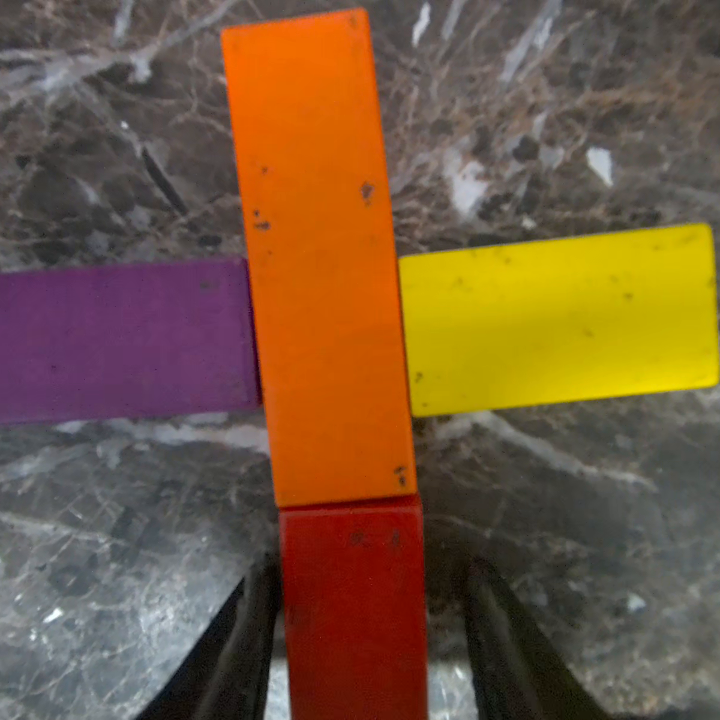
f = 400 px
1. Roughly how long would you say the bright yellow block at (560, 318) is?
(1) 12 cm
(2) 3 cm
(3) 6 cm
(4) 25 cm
(3)
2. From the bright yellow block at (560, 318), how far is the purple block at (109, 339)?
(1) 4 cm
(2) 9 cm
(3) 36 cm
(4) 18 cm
(2)
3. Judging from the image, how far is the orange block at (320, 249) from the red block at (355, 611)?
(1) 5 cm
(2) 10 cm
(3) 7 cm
(3)
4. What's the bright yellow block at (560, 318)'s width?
3 cm.
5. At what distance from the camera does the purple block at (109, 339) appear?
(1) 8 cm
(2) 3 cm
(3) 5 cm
(1)
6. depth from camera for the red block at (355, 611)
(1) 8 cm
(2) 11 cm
(1)
